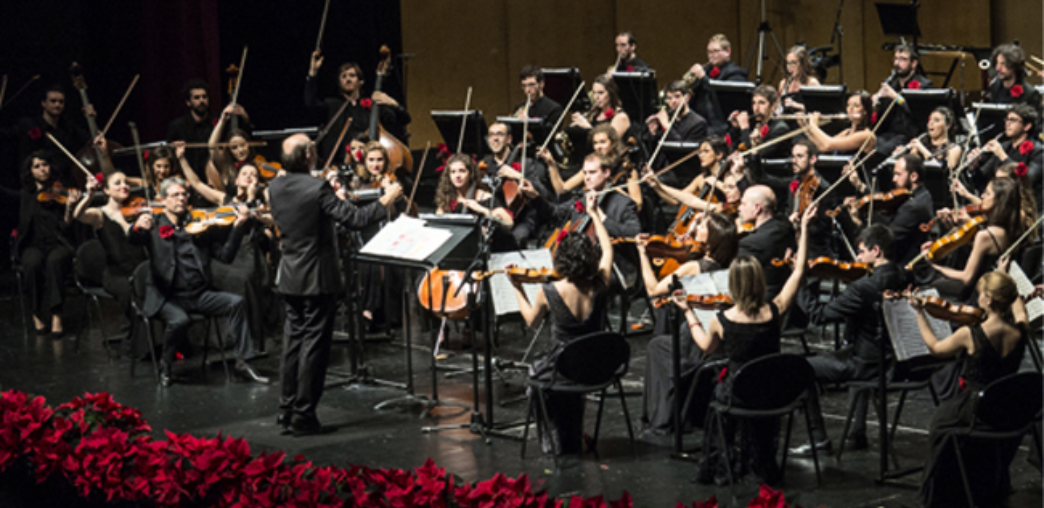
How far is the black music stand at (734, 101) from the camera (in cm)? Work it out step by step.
Endpoints: (708, 86), (756, 86)
True size ≈ 36.2 cm
Size in the image = 756 - 708 = 48 px
Focal length ≈ 2370 px
Distance = focal length · true size / size in the image = 2370 · 36.2 / 48 = 1787.4 cm
